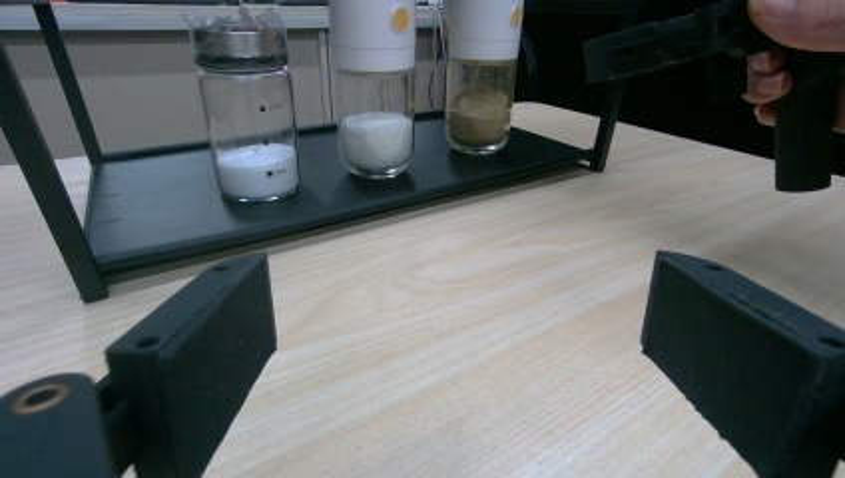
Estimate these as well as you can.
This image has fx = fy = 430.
width (the jar at (x=238, y=50)) - 52 mm.
the jar at (x=238, y=50) depth estimate - 249 mm.
the jar at (x=238, y=50) len - 105 mm.
